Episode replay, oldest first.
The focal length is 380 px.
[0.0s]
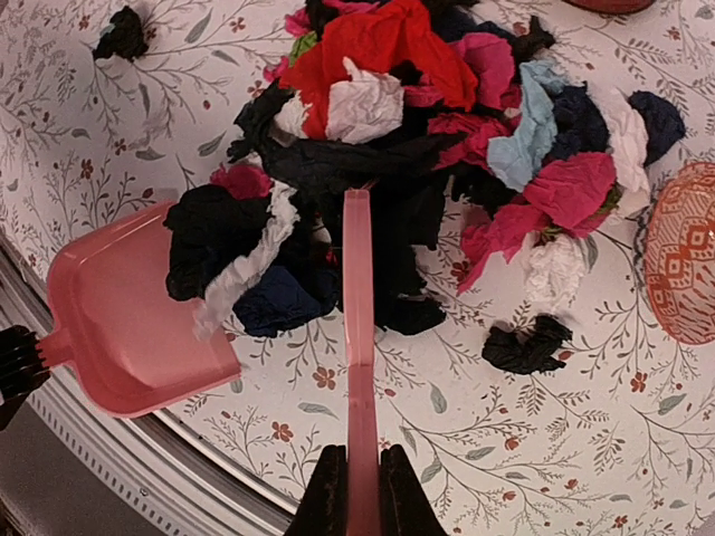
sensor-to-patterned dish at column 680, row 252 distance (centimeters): 14.9
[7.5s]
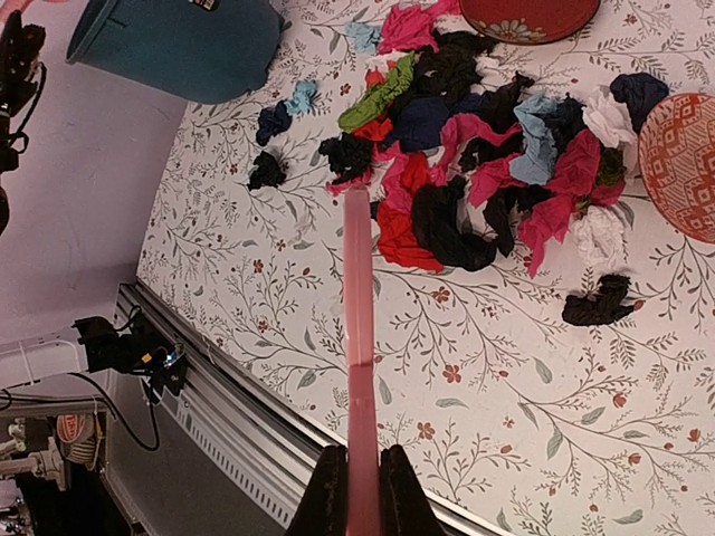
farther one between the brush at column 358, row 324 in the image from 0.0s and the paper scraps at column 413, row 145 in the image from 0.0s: paper scraps
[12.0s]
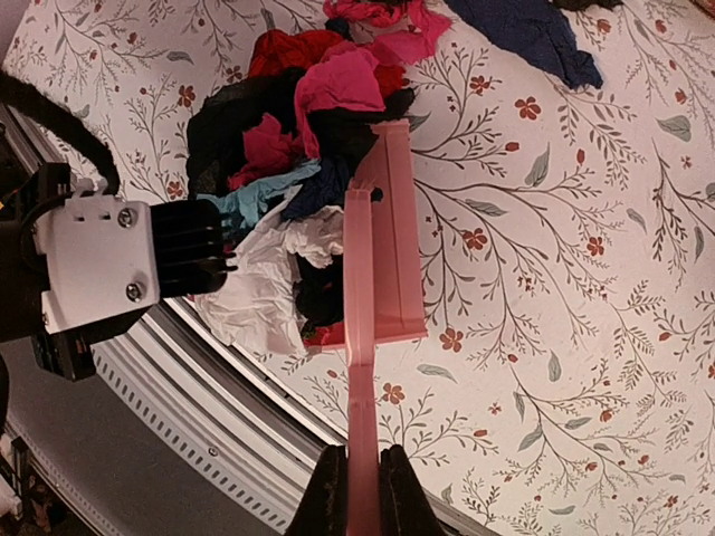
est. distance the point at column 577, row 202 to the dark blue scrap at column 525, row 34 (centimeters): 11.9
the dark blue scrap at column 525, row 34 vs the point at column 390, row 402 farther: point at column 390, row 402
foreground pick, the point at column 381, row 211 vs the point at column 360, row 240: point at column 360, row 240
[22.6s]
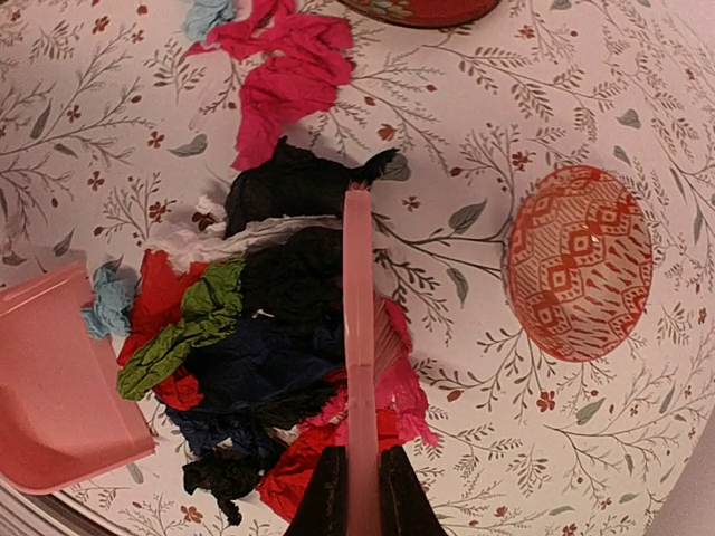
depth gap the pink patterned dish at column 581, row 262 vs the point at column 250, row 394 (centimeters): 3.7
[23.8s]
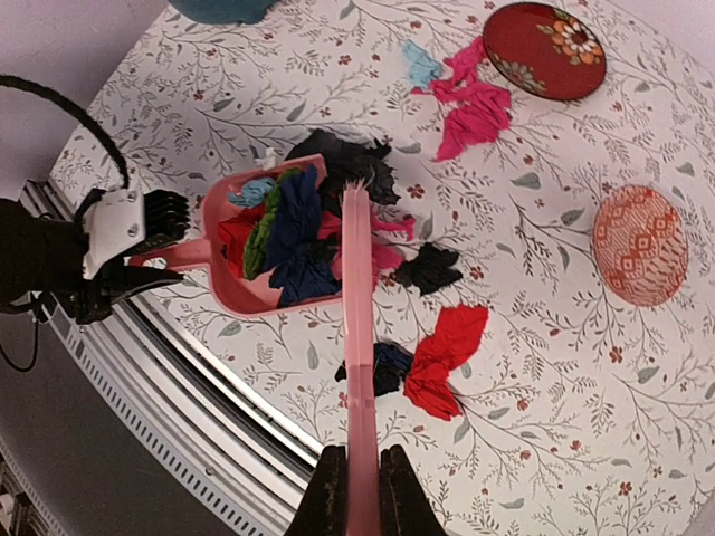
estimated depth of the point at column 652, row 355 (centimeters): 32.2
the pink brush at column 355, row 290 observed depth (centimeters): 13.0
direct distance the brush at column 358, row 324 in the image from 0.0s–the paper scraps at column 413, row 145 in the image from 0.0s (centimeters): 11.1
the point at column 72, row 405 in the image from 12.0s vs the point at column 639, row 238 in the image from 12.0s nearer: point at column 639, row 238 in the image from 12.0s
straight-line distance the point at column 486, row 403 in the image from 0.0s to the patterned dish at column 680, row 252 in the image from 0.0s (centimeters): 16.9
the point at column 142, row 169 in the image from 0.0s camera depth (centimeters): 26.8
